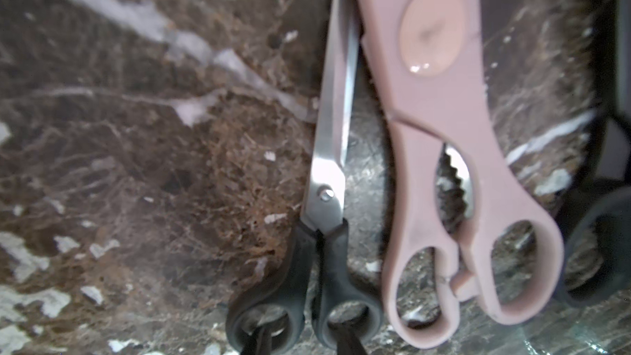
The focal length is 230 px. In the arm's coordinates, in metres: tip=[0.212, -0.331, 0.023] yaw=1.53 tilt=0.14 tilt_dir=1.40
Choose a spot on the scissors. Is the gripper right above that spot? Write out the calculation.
Scissors: at (319, 235)
Where the gripper would land: (303, 331)
Offset right in the picture ≈ 0.006 m
Offset up in the picture ≈ 0.042 m
Picture right, in the arm's axes = (cos(yaw), sin(yaw)) = (cos(1.53), sin(1.53)) = (0.041, 0.999)
Picture up, in the arm's axes = (-sin(yaw), cos(yaw)) = (-0.999, 0.041)
Move = offset right × picture right + offset up × picture up = 0.006 × (0.041, 0.999) + 0.042 × (-0.999, 0.041) = (-0.042, 0.008) m
New position = tip + move = (0.212, -0.331) + (-0.042, 0.008) = (0.170, -0.323) m
Length of the move = √((-0.042)² + 0.008²) = 0.043 m
Lined up (within 0.02 m)? 0.043 ≥ 0.02, so no
